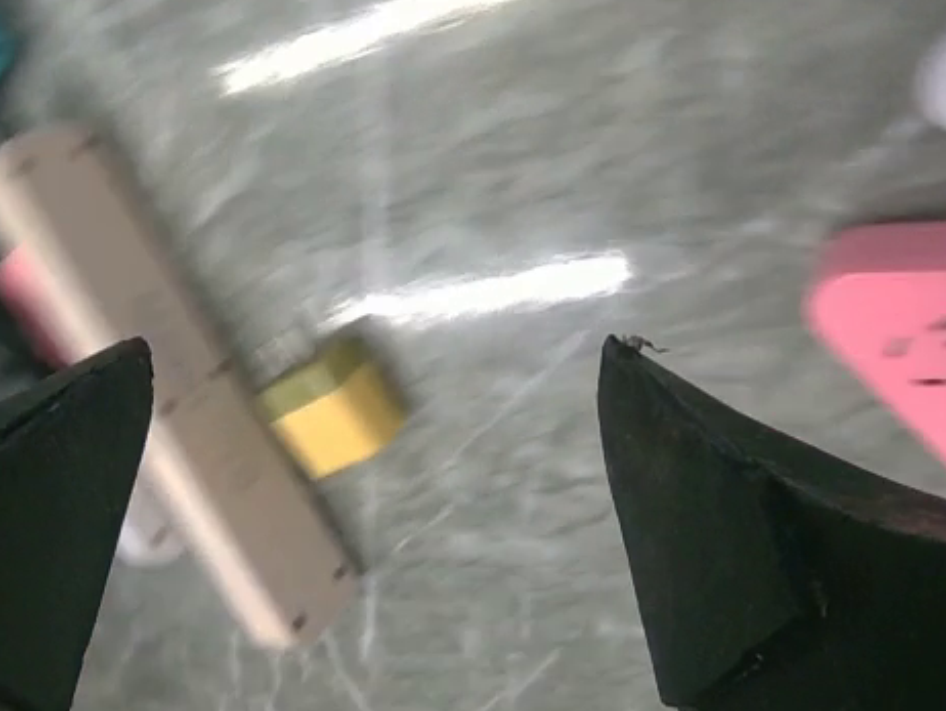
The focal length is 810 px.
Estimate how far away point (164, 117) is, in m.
0.332
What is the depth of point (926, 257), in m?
0.214
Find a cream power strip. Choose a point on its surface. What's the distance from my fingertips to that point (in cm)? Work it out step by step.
Where the fingertips would meet: at (370, 360), depth ≈ 14.9 cm
Cream power strip: at (52, 197), depth ≈ 33.0 cm
Ahead = object depth − fingertip depth = 33.0 − 14.9 = 18.1 cm
Right of the fingertips ≈ -13.7 cm
Down from the fingertips ≈ -4.4 cm
Total distance = √(ahead² + right² + down²) = √(18.1² + (-13.7)² + (-4.4)²) = 23.1 cm
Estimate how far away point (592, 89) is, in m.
0.260
